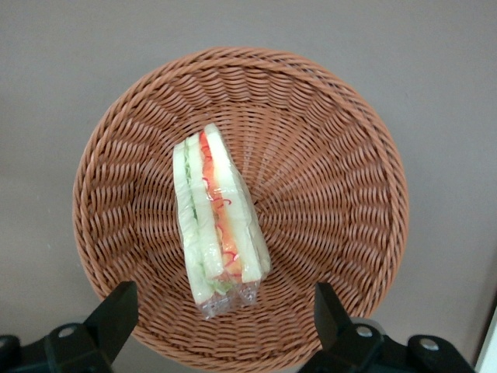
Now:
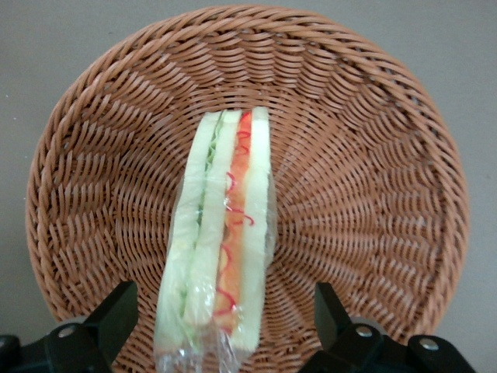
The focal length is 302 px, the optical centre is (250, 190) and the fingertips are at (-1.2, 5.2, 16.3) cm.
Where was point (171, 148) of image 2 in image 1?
[163, 181]
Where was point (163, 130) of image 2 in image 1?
[152, 172]
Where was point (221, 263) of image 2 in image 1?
[219, 236]
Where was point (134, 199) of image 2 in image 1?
[153, 229]
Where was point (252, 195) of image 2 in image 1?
[223, 184]
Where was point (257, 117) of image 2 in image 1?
[209, 132]
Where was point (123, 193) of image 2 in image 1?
[144, 229]
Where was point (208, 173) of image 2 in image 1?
[190, 184]
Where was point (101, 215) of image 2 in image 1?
[135, 250]
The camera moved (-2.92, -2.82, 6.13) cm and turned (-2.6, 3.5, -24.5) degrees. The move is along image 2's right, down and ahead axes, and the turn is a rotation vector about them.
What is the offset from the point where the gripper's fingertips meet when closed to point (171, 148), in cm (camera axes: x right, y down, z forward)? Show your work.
Match in image 1: (163, 181)
Lens distortion: small
Without the rotation = (163, 181) rotated by (2.6, -3.5, 24.5) degrees = (158, 127)
Shift in y = 127 - 148 = -21 px
Pixels from centre = 127 - 190 = -63 px
Depth = (focal length * move down - pixels from centre * move ahead) / shift = (302 * (-2.82) - (-63) * 6.13) / (-21) = (-851.64 - (-386.19)) / (-21) = -465.45 / (-21) = 22.2 cm
Right of the camera = (x - centre x) * depth / focal length = (171 - 250) * 22.2 / 302 = -5.8 cm
Down from the camera = (y - centre y) * depth / focal length = (148 - 190) * 22.2 / 302 = -3.1 cm
From the fingertips = (right, down, depth) - fingertips = (-5.8, -3.1, 22.2) - (-1.2, 5.2, 16.3) = (-4.6, -8.3, 5.9) cm
Between the fingers? no
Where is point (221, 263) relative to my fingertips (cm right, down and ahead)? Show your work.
Match in image 1: (219, 236)
Lens distortion: small
Without the rotation = (219, 236) rotated by (2.6, -3.5, 24.5) degrees = (187, 202)
Shift in y = 202 - 263 = -61 px
Pixels from centre = 202 - 190 = 12 px
Depth = (focal length * move down - pixels from centre * move ahead) / shift = (302 * (-2.82) - 12 * 6.13) / (-61) = (-851.64 - 73.56) / (-61) = -925.2 / (-61) = 15.2 cm
Right of the camera = (x - centre x) * depth / focal length = (221 - 250) * 15.2 / 302 = -1.5 cm
Down from the camera = (y - centre y) * depth / focal length = (263 - 190) * 15.2 / 302 = 3.7 cm
From the fingertips = (right, down, depth) - fingertips = (-1.5, 3.7, 15.2) - (-1.2, 5.2, 16.3) = (-0.3, -1.5, -1.1) cm
Between the fingers? maybe
